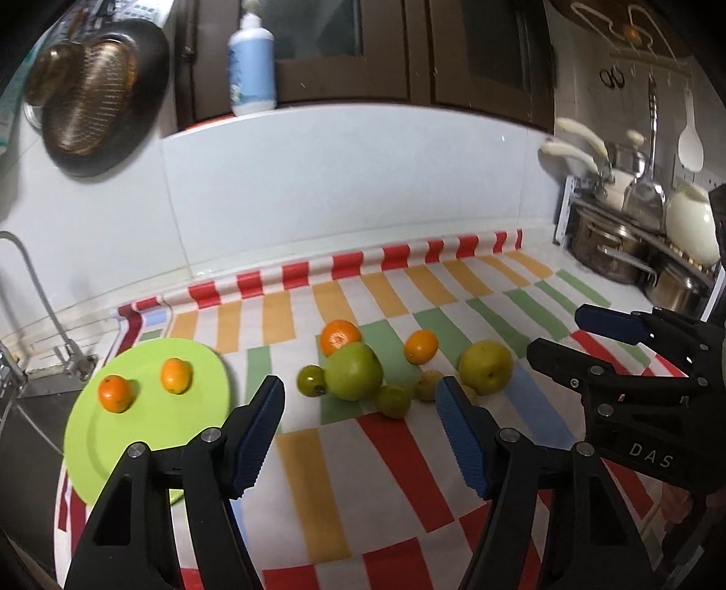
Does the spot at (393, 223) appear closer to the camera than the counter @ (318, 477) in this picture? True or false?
False
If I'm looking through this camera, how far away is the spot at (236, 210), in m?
Approximately 0.328 m
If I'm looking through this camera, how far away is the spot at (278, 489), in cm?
Approximately 16.6 cm
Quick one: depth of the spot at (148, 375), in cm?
Approximately 24.6 cm
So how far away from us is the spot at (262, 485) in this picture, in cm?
Approximately 16.7 cm
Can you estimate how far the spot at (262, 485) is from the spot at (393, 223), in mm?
Approximately 378 mm
